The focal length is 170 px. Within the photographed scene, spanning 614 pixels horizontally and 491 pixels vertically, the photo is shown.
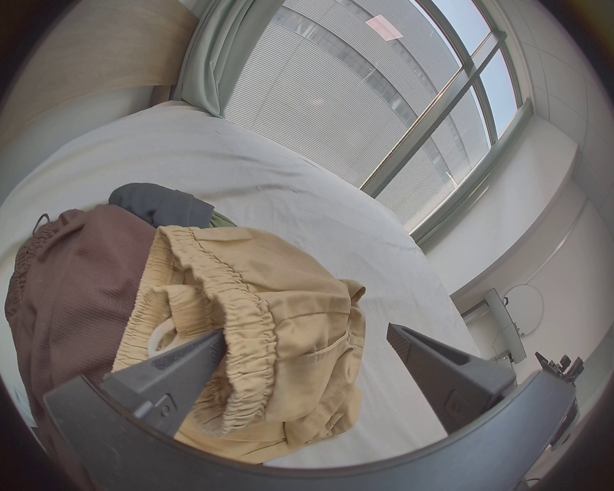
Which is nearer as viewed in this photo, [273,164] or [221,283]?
[221,283]

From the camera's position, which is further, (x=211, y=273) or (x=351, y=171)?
(x=351, y=171)

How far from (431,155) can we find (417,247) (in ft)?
2.901

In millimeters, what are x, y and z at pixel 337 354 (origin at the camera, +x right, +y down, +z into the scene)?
(29, 102, 137)

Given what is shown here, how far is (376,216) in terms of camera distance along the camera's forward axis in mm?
962

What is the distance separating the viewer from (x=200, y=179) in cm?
29.3

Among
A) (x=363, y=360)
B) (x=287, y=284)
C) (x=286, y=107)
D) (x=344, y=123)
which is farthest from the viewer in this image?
(x=344, y=123)

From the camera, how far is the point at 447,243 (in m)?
1.629

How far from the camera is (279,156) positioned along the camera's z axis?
0.701 meters

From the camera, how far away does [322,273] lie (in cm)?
21.9

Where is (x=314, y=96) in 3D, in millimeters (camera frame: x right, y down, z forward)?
(49, -960, 839)

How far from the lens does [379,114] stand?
0.975 m

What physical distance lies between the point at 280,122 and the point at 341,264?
1.036 m

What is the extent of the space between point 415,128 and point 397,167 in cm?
37.8

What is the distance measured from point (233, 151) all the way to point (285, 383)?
0.599 meters

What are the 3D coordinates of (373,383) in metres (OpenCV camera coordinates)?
(0.113, 0.232, 0.217)

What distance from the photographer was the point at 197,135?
421mm

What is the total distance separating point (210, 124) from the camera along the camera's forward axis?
549 millimetres

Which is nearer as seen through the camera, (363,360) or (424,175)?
(363,360)

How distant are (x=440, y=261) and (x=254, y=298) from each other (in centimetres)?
229.1

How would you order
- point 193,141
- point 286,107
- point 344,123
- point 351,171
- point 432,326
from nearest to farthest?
1. point 193,141
2. point 432,326
3. point 286,107
4. point 344,123
5. point 351,171

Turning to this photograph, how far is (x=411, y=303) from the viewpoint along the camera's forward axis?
1.552ft

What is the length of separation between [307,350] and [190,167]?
0.410m
